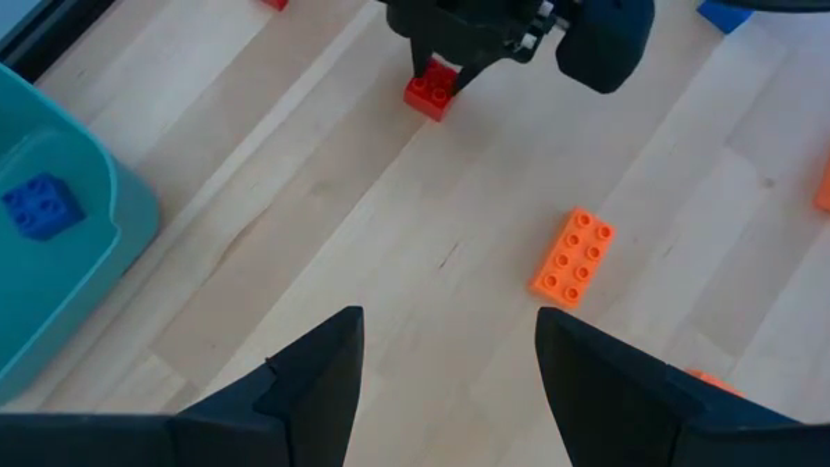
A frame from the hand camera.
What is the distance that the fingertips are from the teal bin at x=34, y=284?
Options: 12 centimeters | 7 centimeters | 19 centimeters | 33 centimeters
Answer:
33 centimeters
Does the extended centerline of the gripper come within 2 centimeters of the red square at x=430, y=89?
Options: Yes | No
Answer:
No
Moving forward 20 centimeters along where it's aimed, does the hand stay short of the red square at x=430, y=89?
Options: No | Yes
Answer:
Yes
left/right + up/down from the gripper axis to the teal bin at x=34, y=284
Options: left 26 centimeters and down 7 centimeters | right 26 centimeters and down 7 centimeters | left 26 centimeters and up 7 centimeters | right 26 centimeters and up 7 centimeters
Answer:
left 26 centimeters and down 7 centimeters
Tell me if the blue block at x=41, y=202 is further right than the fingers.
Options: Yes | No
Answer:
No
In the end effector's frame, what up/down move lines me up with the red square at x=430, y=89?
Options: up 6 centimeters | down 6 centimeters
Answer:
up 6 centimeters
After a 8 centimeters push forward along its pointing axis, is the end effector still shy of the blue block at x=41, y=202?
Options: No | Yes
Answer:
Yes
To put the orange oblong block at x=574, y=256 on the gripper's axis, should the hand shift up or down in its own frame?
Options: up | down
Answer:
down
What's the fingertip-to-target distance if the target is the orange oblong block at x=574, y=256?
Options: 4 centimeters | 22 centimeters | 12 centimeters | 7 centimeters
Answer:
22 centimeters
